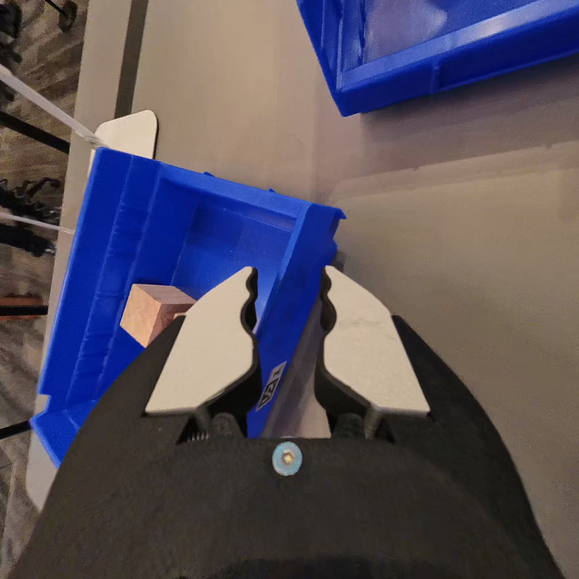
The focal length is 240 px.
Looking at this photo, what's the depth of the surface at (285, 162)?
Around 245 millimetres.
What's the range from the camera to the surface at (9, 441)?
Around 2260 millimetres.
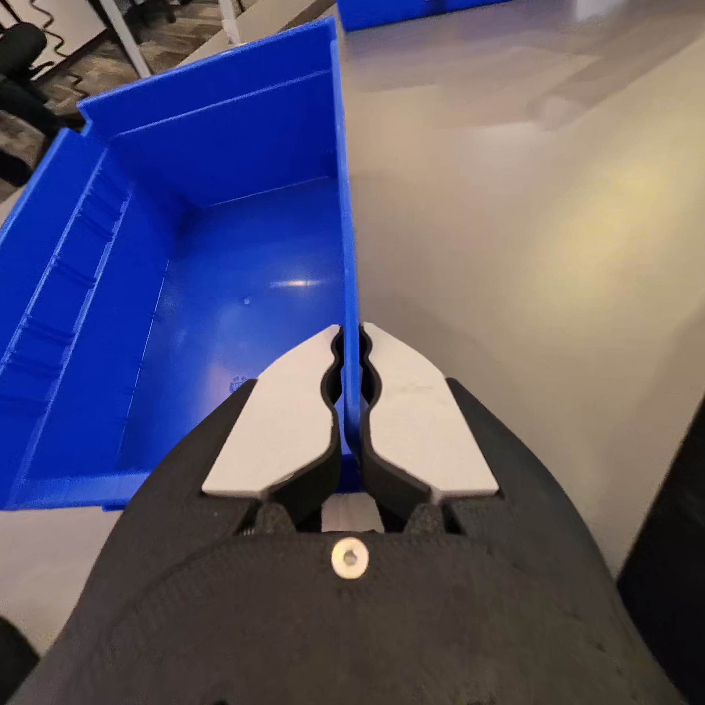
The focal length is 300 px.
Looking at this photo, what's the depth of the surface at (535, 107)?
Around 269 millimetres.
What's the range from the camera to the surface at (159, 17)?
Around 2980 millimetres.
